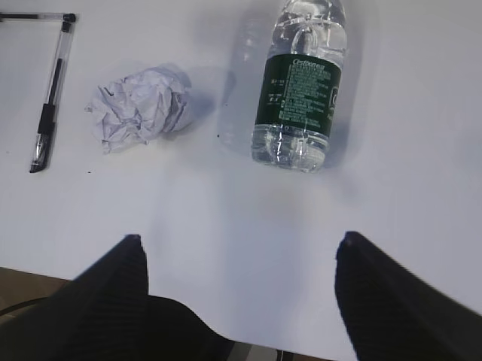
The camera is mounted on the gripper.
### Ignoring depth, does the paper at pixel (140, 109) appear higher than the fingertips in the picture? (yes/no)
Yes.

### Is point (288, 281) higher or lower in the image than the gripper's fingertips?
Lower.

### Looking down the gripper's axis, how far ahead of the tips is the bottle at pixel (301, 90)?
About 6.5 inches.

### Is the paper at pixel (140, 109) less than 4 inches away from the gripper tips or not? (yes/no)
No.

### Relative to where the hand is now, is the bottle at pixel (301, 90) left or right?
Right.

